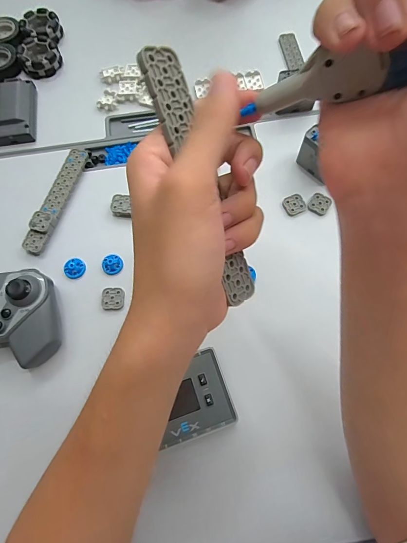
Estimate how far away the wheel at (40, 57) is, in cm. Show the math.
Edge pixels: (18, 58), (62, 58)
Actual size ~ 6.9 cm
Size in pixels = 62 - 18 = 44 px
Focal length ~ 320 px
Depth = focal length * actual size / size in pixels = 320 * 6.9 / 44 = 50.2 cm
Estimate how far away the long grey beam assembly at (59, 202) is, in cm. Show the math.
Edge pixels: (82, 150), (28, 253)
Actual size ~ 14.8 cm
Size in pixels = sqrt((82 - 28)**2 + (253 - 150)**2) = 116 px
Depth = focal length * actual size / size in pixels = 320 * 14.8 / 116 = 40.8 cm
